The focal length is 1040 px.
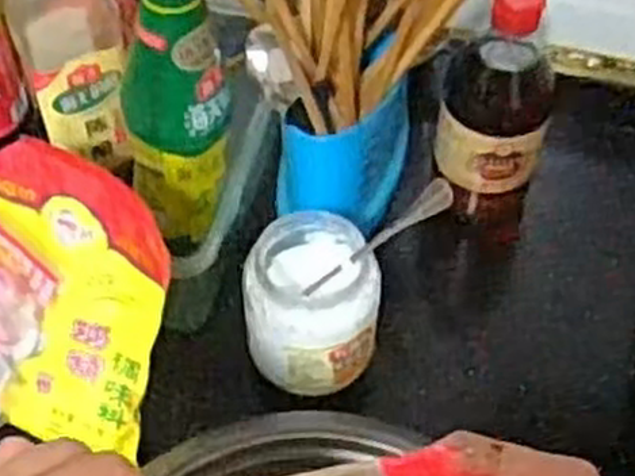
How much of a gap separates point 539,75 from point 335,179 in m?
0.150

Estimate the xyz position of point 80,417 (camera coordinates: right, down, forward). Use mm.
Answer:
(-145, 110, 630)

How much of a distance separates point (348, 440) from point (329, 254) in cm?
14.9

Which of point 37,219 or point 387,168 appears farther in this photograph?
point 387,168

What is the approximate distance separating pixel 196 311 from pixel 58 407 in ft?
0.481

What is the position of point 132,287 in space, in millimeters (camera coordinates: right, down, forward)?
(-106, 29, 595)

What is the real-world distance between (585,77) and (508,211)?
0.388 feet

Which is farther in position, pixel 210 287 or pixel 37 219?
pixel 210 287

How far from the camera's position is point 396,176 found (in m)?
0.752

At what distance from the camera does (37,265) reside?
60.3 centimetres

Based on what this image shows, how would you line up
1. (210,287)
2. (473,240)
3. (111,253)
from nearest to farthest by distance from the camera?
(111,253), (210,287), (473,240)

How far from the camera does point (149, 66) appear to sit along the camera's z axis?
60.9cm

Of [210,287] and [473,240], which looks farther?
[473,240]

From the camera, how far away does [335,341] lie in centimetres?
62.4

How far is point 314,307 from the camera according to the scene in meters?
0.615

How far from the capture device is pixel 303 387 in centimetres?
64.9

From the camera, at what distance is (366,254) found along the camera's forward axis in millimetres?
616

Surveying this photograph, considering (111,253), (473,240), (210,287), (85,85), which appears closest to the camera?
(111,253)

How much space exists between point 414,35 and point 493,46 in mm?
60

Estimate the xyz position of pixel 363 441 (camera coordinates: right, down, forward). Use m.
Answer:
(0.025, 0.109, 0.550)

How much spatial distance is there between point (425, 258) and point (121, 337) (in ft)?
1.060

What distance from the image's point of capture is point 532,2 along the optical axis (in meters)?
0.640

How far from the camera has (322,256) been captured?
66.6 cm
